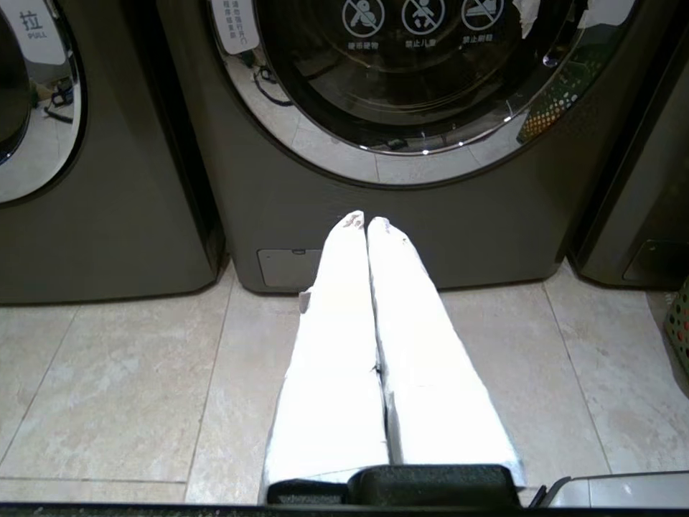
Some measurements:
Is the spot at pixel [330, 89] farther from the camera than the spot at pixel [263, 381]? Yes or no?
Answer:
no
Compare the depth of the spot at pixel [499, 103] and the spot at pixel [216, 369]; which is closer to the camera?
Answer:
spot at pixel [499, 103]
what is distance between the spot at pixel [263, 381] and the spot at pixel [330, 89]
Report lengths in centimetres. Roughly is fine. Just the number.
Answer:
52
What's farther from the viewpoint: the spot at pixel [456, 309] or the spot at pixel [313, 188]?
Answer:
spot at pixel [456, 309]
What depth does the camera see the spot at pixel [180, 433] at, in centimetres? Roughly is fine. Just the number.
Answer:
80
